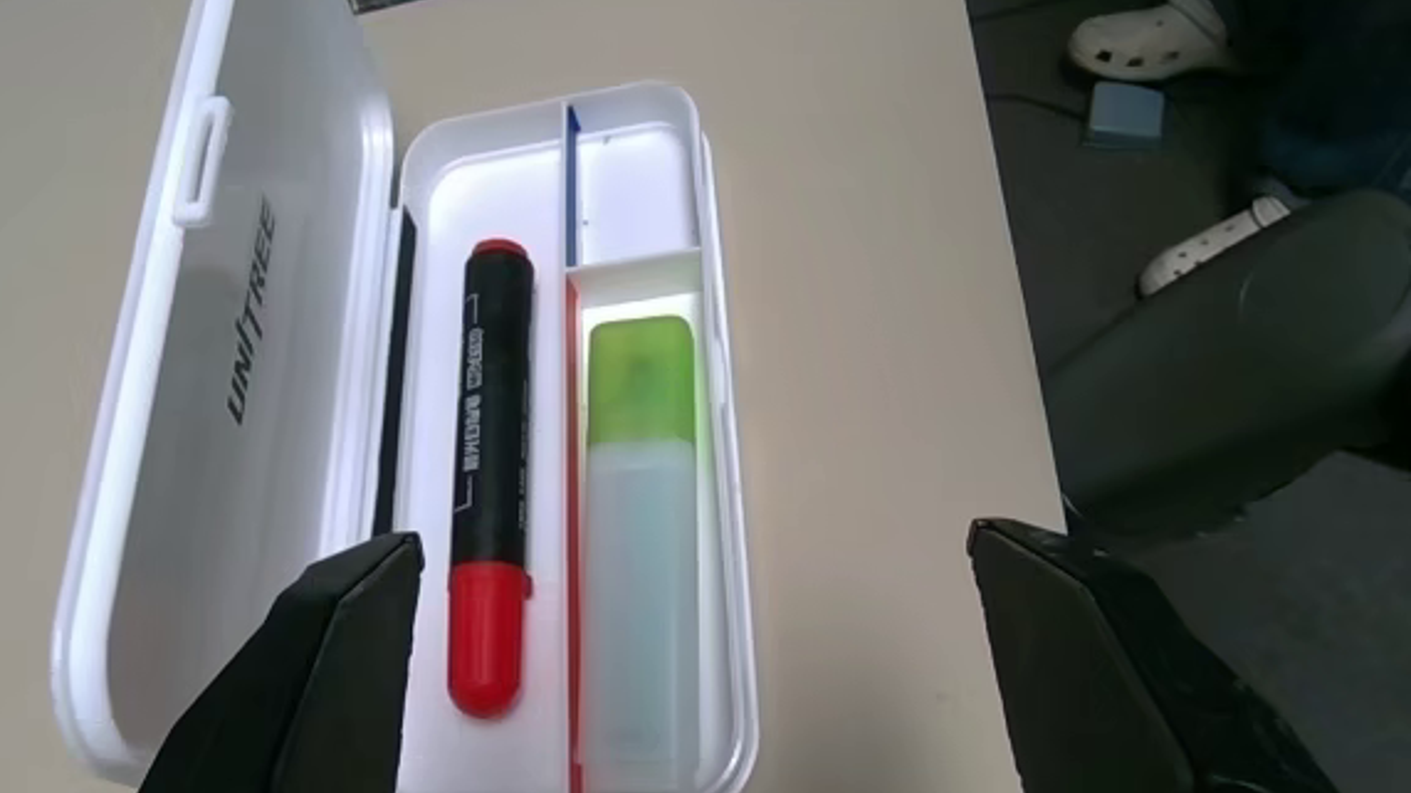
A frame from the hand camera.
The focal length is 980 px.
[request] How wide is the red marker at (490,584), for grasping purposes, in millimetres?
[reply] 17 mm
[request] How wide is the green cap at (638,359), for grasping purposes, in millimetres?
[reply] 26 mm
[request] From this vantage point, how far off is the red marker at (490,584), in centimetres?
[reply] 22.3 cm
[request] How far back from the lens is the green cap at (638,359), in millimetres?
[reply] 246 mm
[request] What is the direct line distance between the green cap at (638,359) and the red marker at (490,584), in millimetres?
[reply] 69 mm
